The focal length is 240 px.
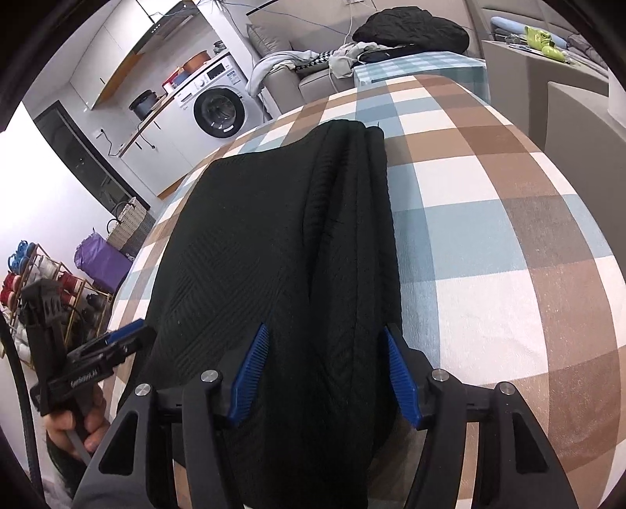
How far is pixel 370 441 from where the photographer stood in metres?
0.090

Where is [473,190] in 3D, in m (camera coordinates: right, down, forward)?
(0.124, -0.065, 0.160)

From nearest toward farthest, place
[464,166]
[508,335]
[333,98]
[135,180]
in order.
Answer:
[508,335], [464,166], [333,98], [135,180]

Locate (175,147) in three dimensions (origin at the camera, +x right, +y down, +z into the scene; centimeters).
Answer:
(-176.6, -147.8, 220.7)

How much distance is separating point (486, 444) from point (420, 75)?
23.58 inches

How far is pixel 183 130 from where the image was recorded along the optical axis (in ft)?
6.653

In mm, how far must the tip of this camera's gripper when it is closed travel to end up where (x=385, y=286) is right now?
47

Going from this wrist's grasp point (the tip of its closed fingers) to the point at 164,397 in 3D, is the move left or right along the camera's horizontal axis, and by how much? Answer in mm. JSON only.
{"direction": "left", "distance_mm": 56}

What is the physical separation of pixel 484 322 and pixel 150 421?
15.7 cm

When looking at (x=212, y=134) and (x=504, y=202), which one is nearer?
(x=504, y=202)

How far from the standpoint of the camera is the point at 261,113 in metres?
1.821

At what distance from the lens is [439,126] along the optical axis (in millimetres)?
226

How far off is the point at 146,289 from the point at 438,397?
1.348ft

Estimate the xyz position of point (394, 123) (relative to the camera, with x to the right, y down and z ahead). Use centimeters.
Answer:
(9.8, -19.5, 26.6)

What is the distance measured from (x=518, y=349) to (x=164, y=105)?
314.4cm

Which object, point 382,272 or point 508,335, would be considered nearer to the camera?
point 508,335

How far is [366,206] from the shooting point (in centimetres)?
16.6

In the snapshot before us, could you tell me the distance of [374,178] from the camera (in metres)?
0.192

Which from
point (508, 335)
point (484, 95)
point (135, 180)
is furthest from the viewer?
point (135, 180)

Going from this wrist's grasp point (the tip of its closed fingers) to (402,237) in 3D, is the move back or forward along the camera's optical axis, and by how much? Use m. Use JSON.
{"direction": "forward", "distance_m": 0.038}

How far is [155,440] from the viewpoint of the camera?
4.4cm

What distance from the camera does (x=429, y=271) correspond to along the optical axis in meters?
0.144

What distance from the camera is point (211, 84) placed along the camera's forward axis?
156.8 cm

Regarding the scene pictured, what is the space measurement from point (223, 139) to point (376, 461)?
268.1 centimetres

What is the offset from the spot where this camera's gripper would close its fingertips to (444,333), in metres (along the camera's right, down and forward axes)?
(0.068, -0.001, -0.010)

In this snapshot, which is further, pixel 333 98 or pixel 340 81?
pixel 340 81

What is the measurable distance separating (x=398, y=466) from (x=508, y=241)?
0.152m
